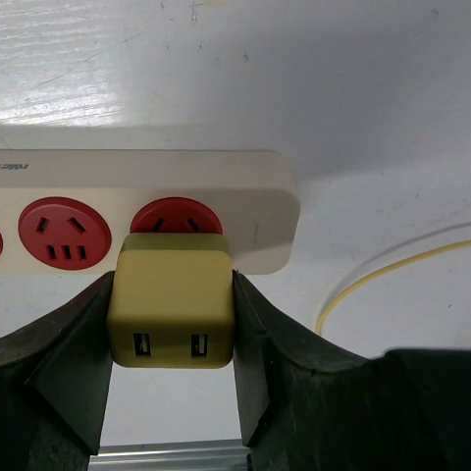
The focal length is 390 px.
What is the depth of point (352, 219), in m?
0.18
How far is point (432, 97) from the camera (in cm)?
14.3
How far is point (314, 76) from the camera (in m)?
0.14
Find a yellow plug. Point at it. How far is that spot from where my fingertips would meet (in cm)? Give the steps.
Where the fingertips would meet: pixel (173, 281), depth ~ 14.9 cm
Yellow plug: pixel (172, 306), depth ~ 12.0 cm
Ahead = object depth - fingertip depth = 12.0 - 14.9 = -2.9 cm
Right of the fingertips ~ 0.1 cm
Down from the fingertips ~ 0.4 cm
Distance = sqrt(ahead**2 + right**2 + down**2) = sqrt((-2.9)**2 + 0.1**2 + 0.4**2) = 2.9 cm
